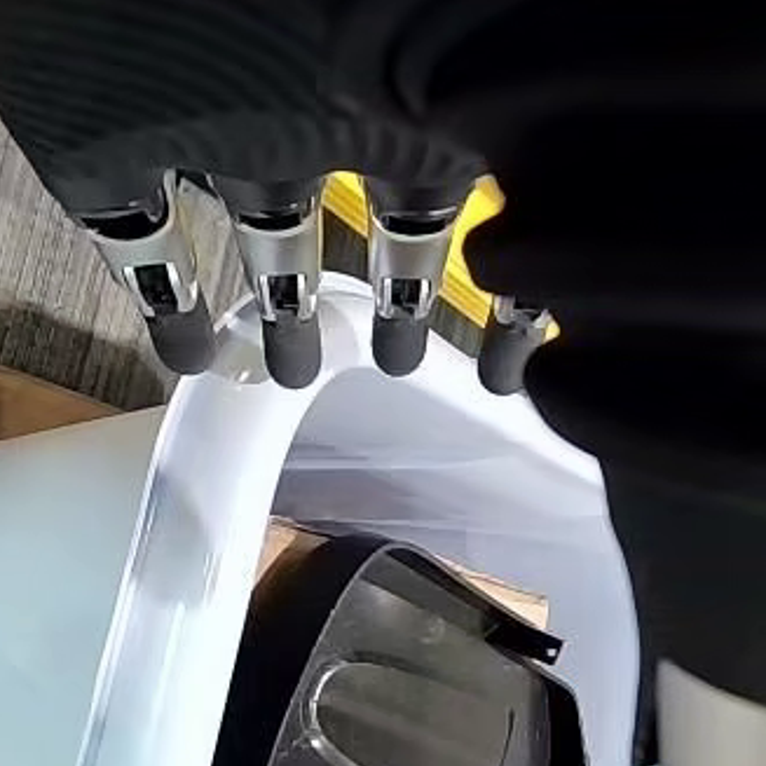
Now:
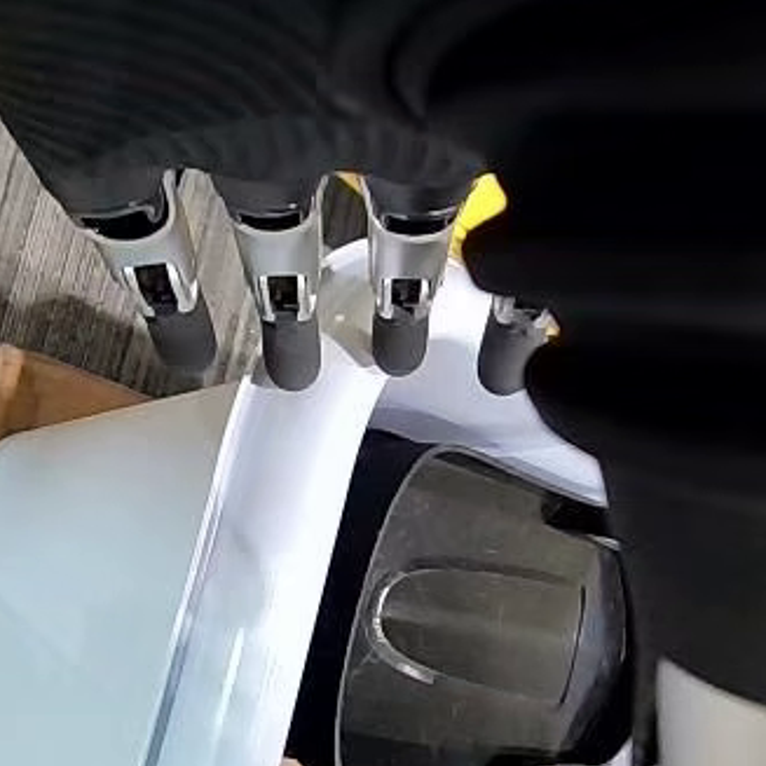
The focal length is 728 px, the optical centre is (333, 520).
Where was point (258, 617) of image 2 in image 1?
[186, 634]
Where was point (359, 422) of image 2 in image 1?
[280, 451]
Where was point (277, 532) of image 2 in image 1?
[203, 556]
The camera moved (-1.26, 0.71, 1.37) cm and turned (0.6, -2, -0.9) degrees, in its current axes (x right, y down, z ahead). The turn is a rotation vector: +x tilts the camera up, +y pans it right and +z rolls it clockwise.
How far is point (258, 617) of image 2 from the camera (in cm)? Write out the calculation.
Match in image 1: (186, 634)
Lens distortion: small
Without the rotation = (186, 634) rotated by (-0.6, 2, 0.9) degrees = (210, 639)
Parallax in x = 210 - 258 = -48 px
Pixels from centre = 210 - 333 = -123 px
Depth = (focal length * move right - pixels from centre * move ahead) / parallax = (728 * (-1.26) - (-123) * 1.37) / (-48) = (-917.28 - (-168.51)) / (-48) = -748.77 / (-48) = 15.6 cm
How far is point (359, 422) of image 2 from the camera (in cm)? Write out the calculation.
Match in image 1: (280, 451)
Lens distortion: small
Without the rotation = (280, 451) rotated by (-0.6, 2, 0.9) degrees = (307, 458)
Parallax in x = 307 - 359 = -52 px
Pixels from centre = 307 - 333 = -26 px
Depth = (focal length * move right - pixels from centre * move ahead) / parallax = (728 * (-1.26) - (-26) * 1.37) / (-52) = (-917.28 - (-35.62)) / (-52) = -881.66 / (-52) = 17.0 cm
